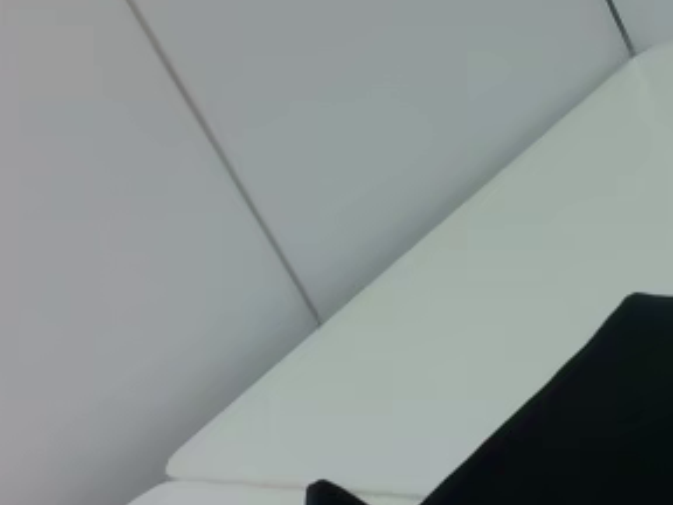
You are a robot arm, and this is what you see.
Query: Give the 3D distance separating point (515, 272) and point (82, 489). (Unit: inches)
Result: 12.6 inches
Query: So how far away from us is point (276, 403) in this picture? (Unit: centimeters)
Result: 92.5 centimeters
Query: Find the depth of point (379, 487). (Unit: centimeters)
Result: 73.2 centimeters
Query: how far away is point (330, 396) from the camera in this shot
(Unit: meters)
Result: 0.889 meters
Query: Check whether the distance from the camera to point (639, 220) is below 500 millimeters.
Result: no
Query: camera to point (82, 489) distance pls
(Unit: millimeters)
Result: 959 millimeters
